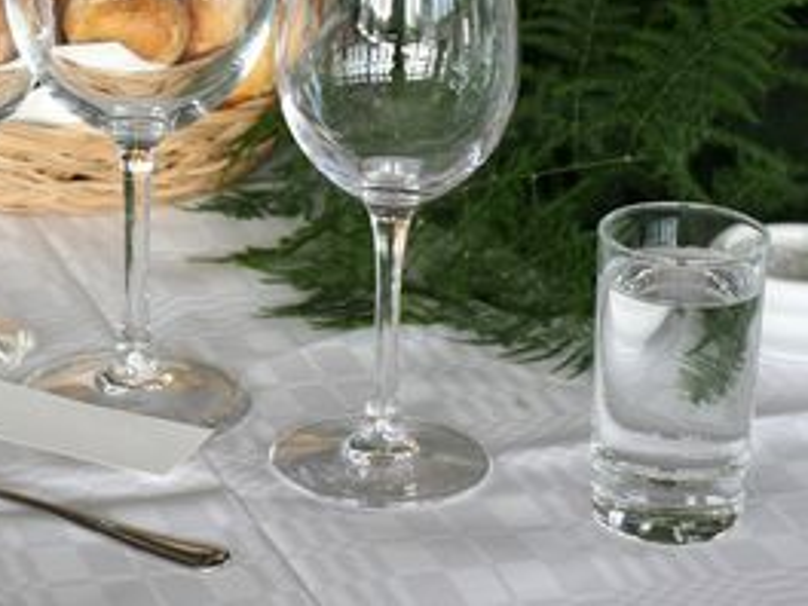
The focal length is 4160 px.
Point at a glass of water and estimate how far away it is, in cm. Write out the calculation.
Position in the image: (674, 368)
Edges: (665, 540), (687, 206)
Size in the image = sqrt((687 - 665)^2 + (540 - 206)^2) = 335 px
Actual size: about 10.5 cm
Distance from the camera = focal length * actual size / size in the image = 4160 * 10.5 / 335 = 130.4 cm
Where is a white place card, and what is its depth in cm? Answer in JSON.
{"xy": [65, 426], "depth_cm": 137.1}
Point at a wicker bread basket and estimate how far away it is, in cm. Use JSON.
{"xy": [41, 154], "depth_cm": 152.4}
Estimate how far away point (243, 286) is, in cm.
149.1
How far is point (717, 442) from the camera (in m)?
1.297
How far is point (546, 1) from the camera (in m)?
1.466
